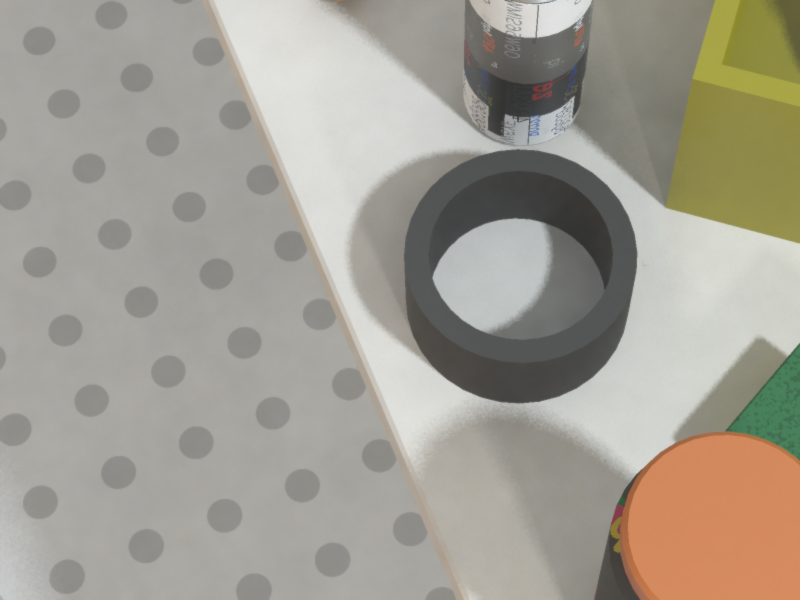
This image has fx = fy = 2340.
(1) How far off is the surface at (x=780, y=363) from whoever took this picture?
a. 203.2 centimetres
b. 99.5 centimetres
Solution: b.
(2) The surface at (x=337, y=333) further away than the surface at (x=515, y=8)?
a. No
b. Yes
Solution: b.
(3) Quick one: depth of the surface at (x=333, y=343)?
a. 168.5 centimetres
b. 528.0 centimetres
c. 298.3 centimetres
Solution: a.
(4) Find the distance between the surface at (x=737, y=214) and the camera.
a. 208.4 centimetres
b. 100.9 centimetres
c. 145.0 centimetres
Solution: b.
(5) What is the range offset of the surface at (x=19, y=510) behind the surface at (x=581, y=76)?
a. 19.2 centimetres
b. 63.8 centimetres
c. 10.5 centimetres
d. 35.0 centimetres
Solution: b.
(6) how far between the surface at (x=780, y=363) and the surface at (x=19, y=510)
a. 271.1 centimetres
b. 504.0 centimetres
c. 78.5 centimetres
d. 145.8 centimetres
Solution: c.
